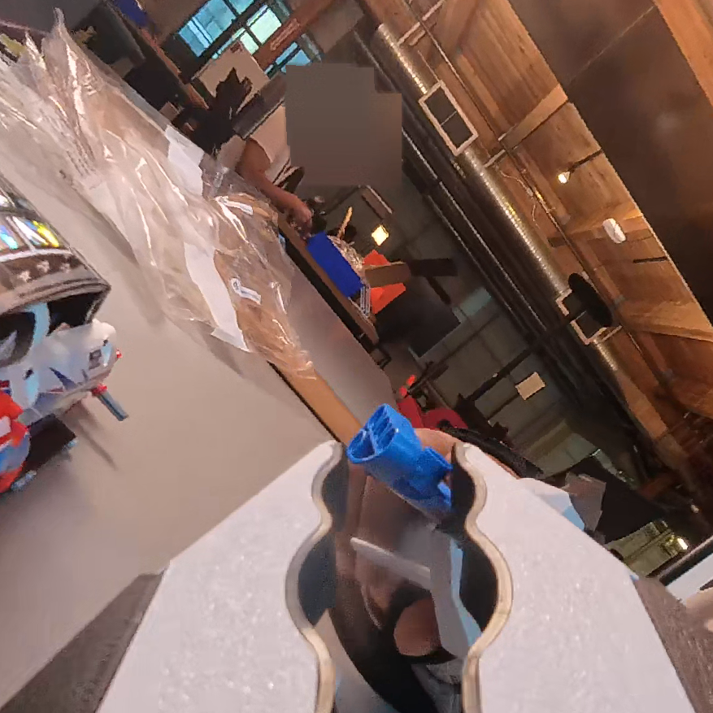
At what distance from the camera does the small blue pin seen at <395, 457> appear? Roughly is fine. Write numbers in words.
thirteen centimetres

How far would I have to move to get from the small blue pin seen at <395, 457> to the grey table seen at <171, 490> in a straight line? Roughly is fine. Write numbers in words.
twenty-one centimetres

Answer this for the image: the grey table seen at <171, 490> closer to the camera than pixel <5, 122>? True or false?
true

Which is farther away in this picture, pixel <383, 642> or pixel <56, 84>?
pixel <56, 84>

